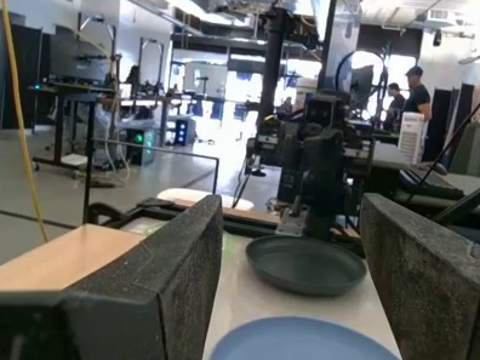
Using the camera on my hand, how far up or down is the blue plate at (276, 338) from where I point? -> down: 28.8 centimeters
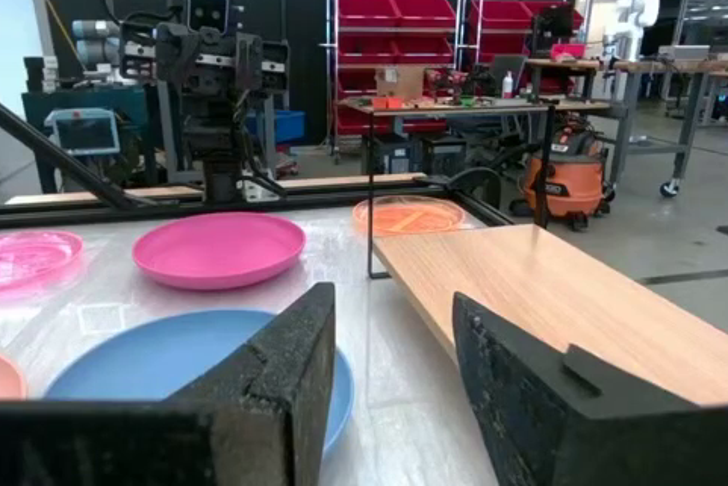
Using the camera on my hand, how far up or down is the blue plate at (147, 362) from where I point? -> down: 16.6 centimeters
